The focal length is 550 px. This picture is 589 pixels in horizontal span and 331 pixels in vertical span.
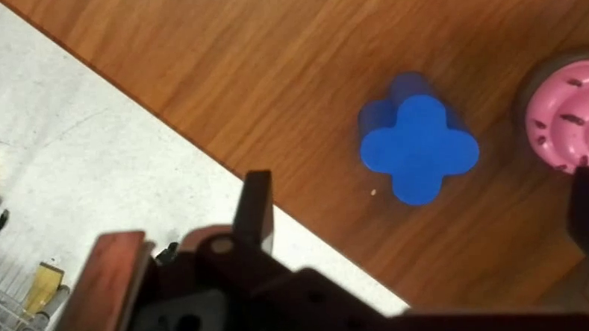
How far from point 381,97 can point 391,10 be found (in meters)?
0.037

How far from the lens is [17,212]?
113.2cm

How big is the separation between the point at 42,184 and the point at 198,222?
1.029 ft

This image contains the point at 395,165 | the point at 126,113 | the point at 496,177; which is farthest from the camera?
the point at 126,113

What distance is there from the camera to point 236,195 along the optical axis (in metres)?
1.069

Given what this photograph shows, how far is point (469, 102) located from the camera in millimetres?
229

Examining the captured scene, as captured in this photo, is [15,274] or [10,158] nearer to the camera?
[10,158]

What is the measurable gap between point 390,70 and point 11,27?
96.0cm

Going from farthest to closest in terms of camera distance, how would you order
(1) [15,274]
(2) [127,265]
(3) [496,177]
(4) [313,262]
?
(1) [15,274] → (4) [313,262] → (3) [496,177] → (2) [127,265]

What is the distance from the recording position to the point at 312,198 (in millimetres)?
254

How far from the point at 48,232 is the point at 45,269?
0.284 feet

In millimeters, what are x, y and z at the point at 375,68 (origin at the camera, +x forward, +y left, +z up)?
(227, -34, 41)

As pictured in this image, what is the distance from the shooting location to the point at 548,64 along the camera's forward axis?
19.8cm

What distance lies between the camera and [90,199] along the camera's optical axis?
1.104 metres

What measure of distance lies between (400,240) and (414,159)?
0.071 metres

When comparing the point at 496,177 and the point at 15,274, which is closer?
the point at 496,177

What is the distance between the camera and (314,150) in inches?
9.63

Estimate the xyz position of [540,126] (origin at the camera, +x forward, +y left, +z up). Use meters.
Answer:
(0.191, -0.088, 0.014)

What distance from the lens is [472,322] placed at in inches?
3.73

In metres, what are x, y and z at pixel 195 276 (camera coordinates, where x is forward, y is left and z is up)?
(0.114, 0.020, -0.022)

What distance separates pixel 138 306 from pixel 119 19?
0.536 ft

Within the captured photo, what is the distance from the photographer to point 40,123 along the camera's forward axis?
1.055 m

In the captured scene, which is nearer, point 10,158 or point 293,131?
point 293,131
